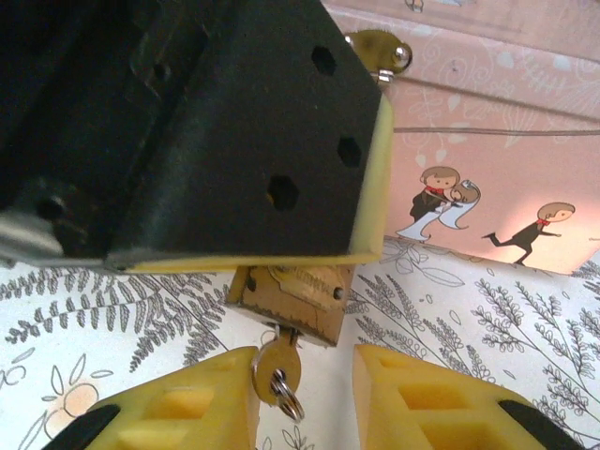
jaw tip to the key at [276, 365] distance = 1.1 cm
